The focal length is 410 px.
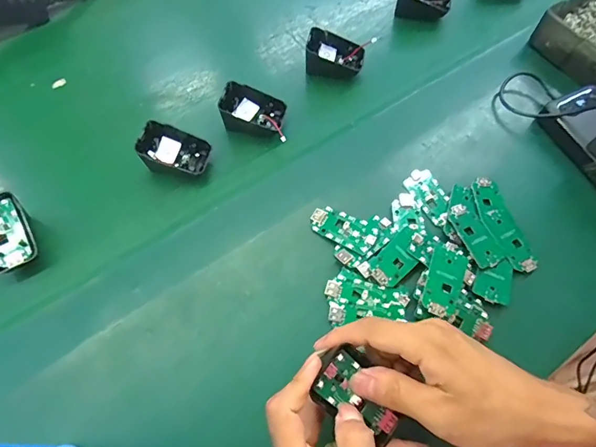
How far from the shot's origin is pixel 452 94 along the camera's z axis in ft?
1.552

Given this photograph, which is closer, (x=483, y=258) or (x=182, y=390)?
(x=182, y=390)

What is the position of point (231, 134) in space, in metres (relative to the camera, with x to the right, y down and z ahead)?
(-0.074, -0.100, 0.464)

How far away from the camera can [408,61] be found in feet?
1.779

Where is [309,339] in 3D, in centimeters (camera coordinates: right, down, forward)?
(1.0, 10.1, 36.3)

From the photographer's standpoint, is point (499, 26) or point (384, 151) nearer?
point (384, 151)

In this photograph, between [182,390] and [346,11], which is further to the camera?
[346,11]

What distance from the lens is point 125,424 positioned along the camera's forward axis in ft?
1.064

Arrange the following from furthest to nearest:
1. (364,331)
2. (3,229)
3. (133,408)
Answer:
(3,229) > (133,408) > (364,331)

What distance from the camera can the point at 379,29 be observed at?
546mm

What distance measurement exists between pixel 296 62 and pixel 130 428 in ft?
1.387

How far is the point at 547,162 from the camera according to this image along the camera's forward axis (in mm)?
442

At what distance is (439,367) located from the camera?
0.834 feet

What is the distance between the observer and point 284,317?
368mm

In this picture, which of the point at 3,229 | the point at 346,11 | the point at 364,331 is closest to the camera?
the point at 364,331

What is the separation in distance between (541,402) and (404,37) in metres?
0.462

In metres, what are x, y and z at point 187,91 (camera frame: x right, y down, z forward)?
(-0.132, -0.158, 0.495)

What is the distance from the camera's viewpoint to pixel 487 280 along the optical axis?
375 millimetres

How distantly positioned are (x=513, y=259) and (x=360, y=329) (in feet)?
0.642

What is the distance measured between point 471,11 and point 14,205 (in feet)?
1.963

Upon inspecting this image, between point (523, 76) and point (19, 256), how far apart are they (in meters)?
0.557

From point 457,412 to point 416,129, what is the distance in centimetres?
29.5

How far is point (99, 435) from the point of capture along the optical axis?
0.316 m
